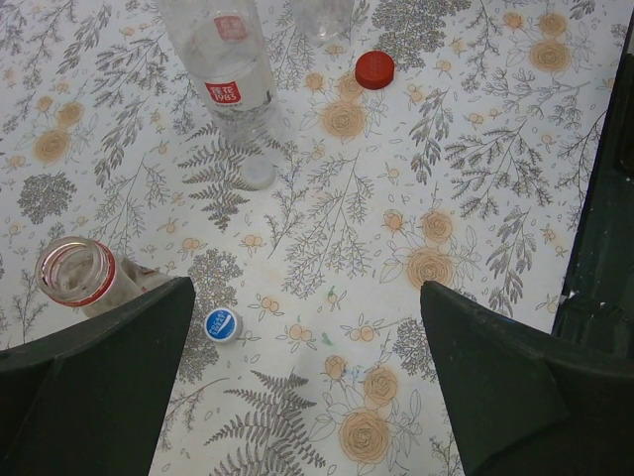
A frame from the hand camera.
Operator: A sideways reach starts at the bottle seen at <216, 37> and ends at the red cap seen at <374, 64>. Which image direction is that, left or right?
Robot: right
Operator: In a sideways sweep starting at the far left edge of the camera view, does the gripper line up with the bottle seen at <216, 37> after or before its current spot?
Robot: before
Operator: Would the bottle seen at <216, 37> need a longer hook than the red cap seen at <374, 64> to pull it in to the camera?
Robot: no
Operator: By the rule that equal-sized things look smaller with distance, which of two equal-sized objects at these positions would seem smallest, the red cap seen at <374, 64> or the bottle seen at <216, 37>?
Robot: the red cap
